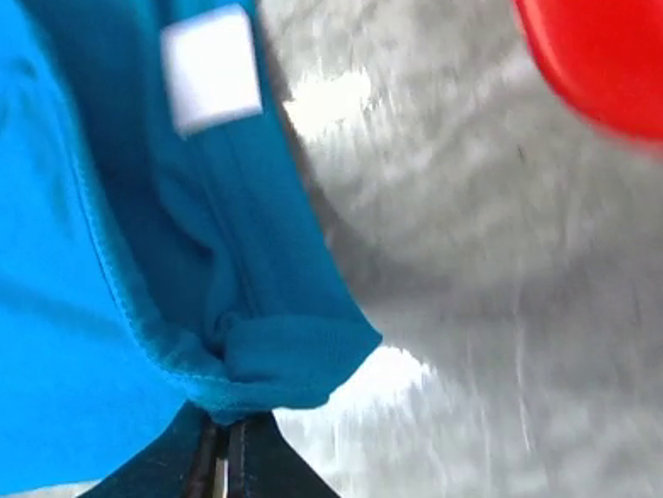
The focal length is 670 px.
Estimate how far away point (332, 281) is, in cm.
16.9
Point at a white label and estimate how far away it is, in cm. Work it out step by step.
Pixel: (211, 68)
Edge pixels: (199, 15), (222, 124)
Size in the image = sqrt((222 - 199)^2 + (124 - 15)^2) = 111 px
Actual size: about 2.7 cm
Distance = focal length * actual size / size in the image = 670 * 2.7 / 111 = 16.3 cm
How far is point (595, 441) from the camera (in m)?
0.162
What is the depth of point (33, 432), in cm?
22.3
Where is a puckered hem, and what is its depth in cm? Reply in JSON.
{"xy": [276, 356], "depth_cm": 15.4}
